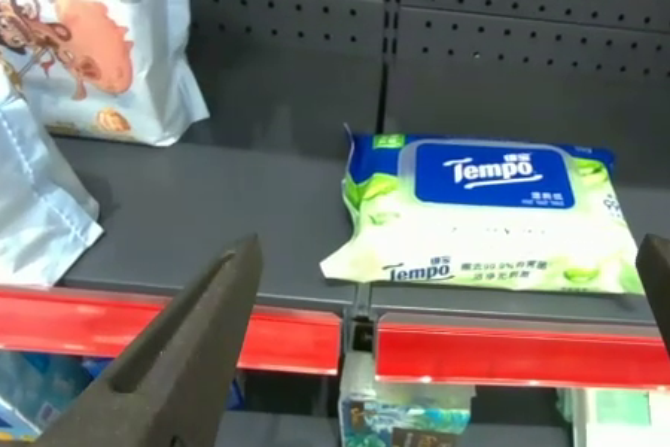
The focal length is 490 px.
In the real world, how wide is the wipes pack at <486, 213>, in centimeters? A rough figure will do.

The width of the wipes pack at <486, 213> is 10cm.

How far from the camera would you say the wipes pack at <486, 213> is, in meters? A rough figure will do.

The wipes pack at <486, 213> sits 0.29m from the camera.

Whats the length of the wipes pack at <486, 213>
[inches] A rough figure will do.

The true length of the wipes pack at <486, 213>, not its pixel size, is 7in.

